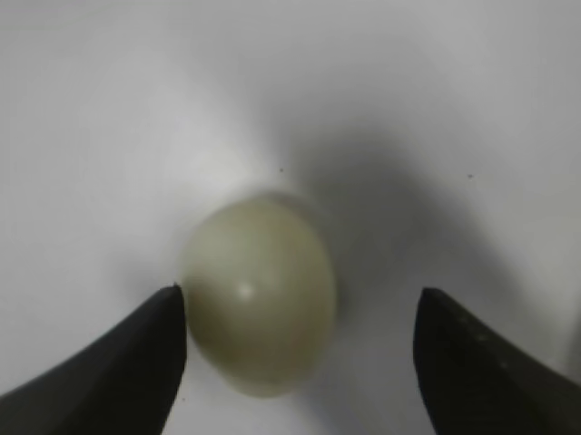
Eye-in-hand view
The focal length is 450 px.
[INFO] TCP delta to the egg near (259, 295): left 0.011 m, then up 0.004 m, then forward 0.006 m
